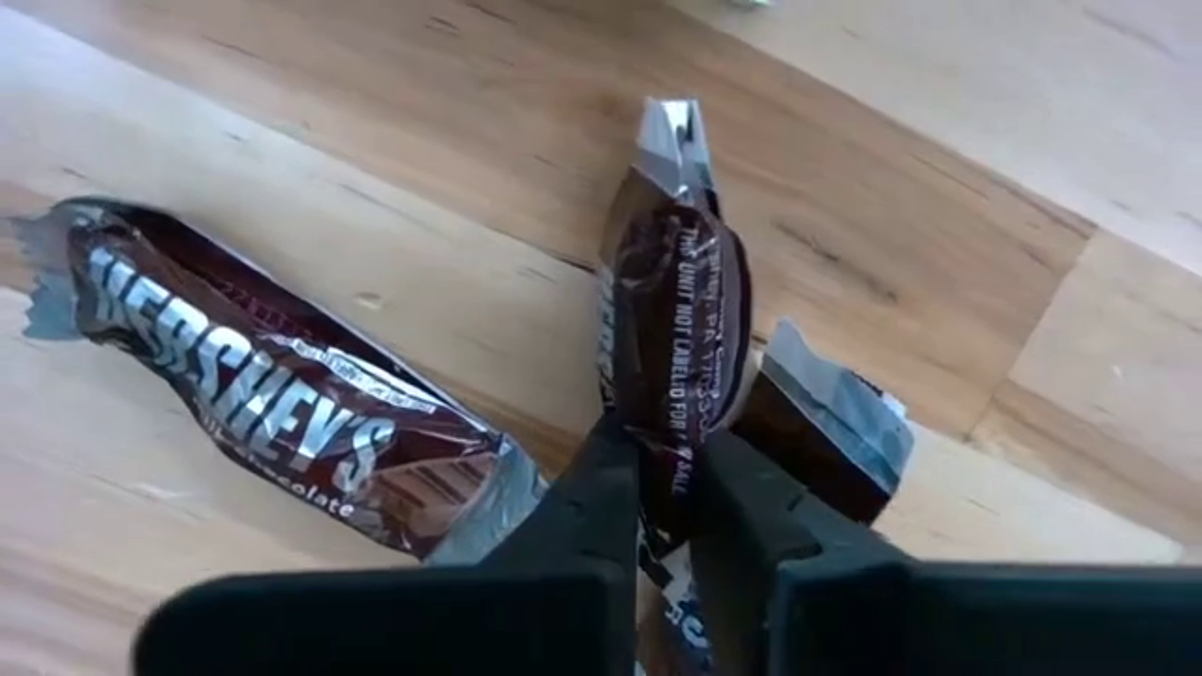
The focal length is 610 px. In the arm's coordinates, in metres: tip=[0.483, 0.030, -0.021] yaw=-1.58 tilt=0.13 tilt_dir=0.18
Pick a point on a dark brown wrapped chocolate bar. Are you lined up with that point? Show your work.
Dark brown wrapped chocolate bar: pixel (671, 322)
Spot straight below the gripper: (666, 425)
Gap right in the image ≈ -0.001 m
Gap up in the image ≈ 0.026 m
Image right, in the arm's axes = (cos(yaw), sin(yaw)) = (cos(-1.58), sin(-1.58)) = (-0.009, -1.000)
Image up, in the arm's axes = (-sin(yaw), cos(yaw)) = (1.000, -0.009)
Move = gap right * image right + gap up * image up = -0.001 * (-0.009, -1.000) + 0.026 * (1.000, -0.009) = (0.026, 0.001) m
Target = tip + move = (0.483, 0.030) + (0.026, 0.001) = (0.509, 0.031) m
Length of the move = sqrt(0.026^2 + 0.001^2) = 0.026 m
Lined up (within 0.02 m)? 0.026 >= 0.02, so no
